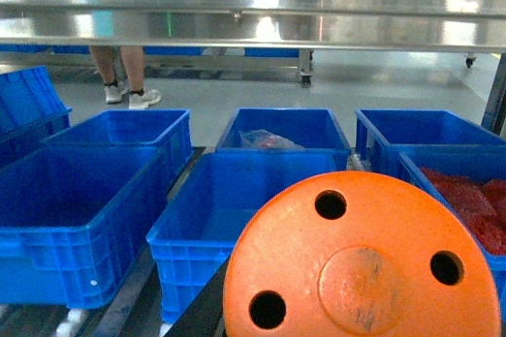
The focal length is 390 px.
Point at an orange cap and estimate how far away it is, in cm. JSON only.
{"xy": [361, 295], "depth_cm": 6.4}
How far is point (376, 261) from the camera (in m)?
0.065
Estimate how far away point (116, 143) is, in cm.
102.9
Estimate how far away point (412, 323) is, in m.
0.064
